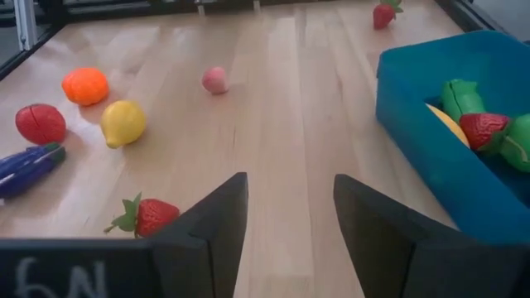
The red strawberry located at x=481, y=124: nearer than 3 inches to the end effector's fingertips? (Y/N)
N
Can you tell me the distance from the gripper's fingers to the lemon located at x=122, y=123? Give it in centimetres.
about 23.7 centimetres
